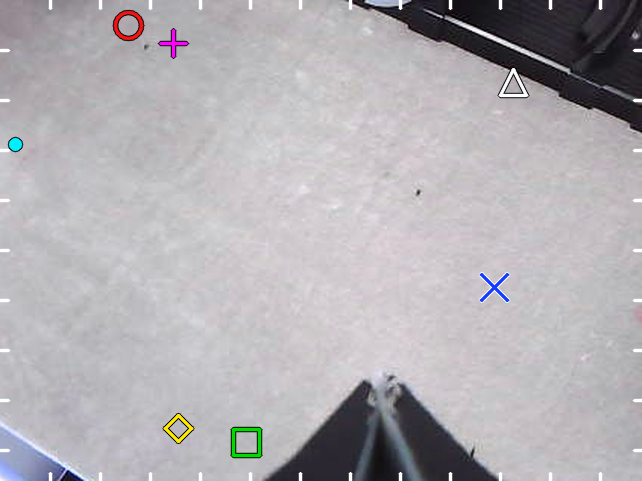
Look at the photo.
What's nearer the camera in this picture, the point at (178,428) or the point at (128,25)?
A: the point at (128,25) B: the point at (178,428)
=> B: the point at (178,428)
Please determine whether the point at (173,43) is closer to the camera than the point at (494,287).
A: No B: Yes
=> A: No
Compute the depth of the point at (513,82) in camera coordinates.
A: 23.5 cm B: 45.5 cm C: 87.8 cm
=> B: 45.5 cm
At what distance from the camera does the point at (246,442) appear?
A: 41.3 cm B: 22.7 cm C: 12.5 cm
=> A: 41.3 cm
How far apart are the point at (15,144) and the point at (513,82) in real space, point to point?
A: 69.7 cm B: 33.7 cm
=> B: 33.7 cm
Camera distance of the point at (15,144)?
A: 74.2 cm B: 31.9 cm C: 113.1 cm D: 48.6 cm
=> D: 48.6 cm
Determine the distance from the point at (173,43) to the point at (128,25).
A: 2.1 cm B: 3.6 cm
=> B: 3.6 cm
